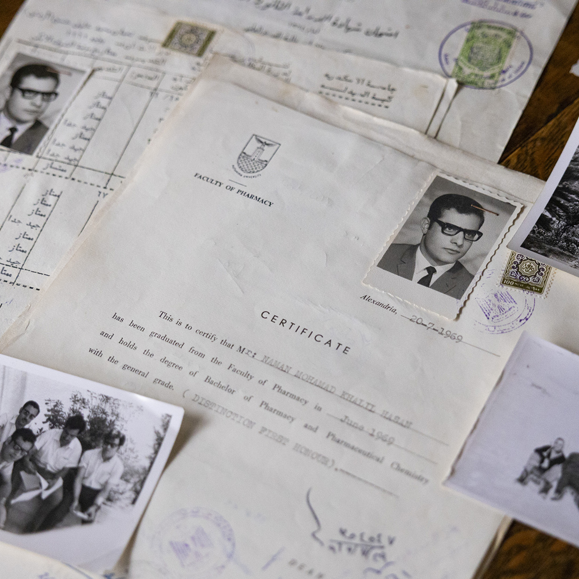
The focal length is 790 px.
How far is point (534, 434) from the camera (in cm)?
25.4
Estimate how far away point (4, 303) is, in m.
0.30
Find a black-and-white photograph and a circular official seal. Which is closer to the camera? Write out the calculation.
Black-and-white photograph: at (33, 459), depth ≈ 25.9 cm
Circular official seal: at (485, 53), depth ≈ 34.3 cm
Comparison: 25.9 < 34.3
Answer: black-and-white photograph
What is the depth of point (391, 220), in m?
0.29
